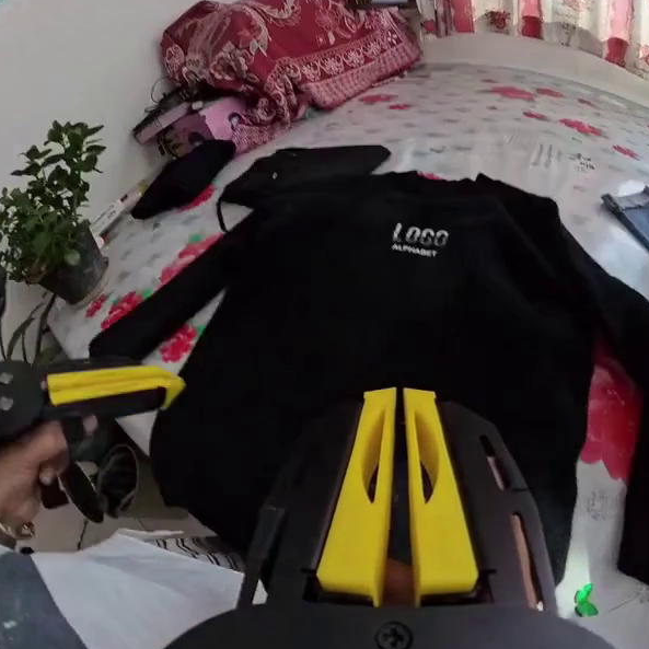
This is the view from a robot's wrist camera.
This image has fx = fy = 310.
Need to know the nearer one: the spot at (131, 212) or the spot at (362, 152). The spot at (362, 152)
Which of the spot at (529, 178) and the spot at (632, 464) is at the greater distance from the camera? The spot at (529, 178)
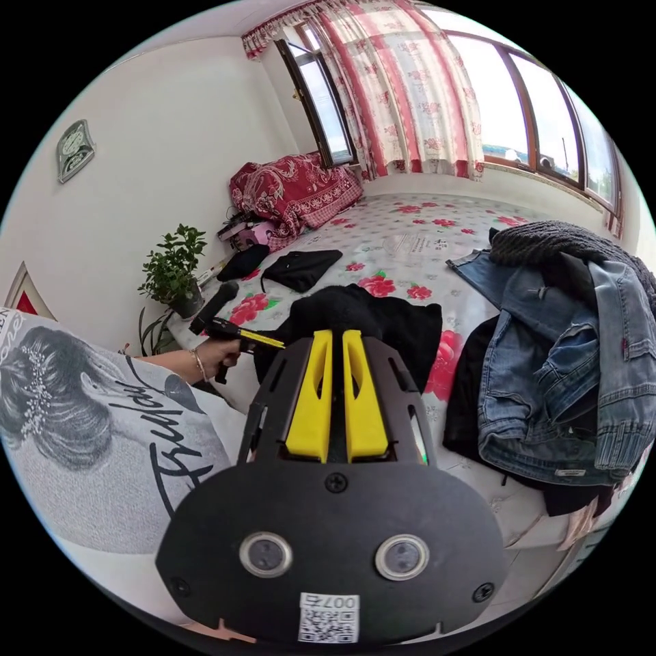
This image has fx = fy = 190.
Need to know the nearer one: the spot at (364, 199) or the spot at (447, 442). The spot at (447, 442)
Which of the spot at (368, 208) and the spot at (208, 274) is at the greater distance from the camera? The spot at (368, 208)
